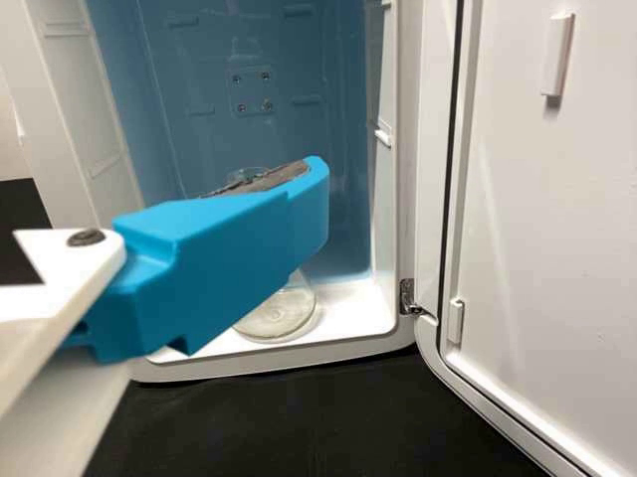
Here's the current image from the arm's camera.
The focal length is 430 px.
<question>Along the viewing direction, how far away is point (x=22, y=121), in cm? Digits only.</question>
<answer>29.3</answer>
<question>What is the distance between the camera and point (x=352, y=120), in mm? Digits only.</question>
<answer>452</answer>
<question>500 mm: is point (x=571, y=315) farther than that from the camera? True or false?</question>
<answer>false</answer>
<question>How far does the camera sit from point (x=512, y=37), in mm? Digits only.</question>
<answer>209</answer>
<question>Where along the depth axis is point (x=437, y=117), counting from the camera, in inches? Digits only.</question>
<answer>10.3</answer>
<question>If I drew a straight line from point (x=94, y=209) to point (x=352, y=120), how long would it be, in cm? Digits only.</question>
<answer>26.1</answer>
